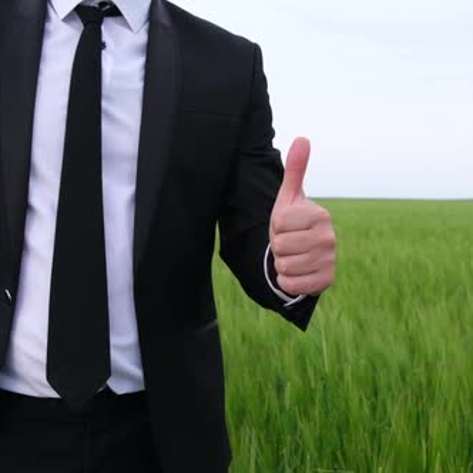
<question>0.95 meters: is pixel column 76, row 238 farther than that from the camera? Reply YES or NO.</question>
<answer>YES</answer>
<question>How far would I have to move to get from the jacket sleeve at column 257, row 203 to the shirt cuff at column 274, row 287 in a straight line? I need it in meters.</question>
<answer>0.13 meters</answer>
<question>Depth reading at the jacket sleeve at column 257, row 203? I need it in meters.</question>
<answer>1.46 meters</answer>
